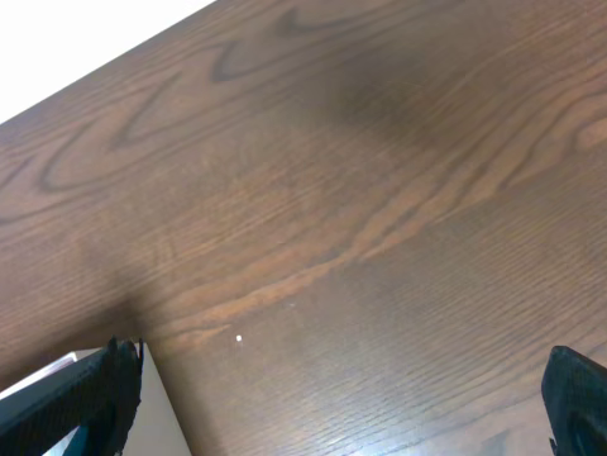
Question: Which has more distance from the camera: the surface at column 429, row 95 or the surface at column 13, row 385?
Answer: The surface at column 13, row 385

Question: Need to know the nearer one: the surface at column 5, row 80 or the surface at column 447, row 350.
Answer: The surface at column 447, row 350

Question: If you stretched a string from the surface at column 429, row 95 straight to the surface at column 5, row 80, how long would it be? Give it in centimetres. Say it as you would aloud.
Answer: Forty-seven centimetres

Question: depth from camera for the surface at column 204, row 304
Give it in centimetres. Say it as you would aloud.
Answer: Forty-two centimetres

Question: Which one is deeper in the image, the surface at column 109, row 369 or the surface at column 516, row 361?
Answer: The surface at column 516, row 361

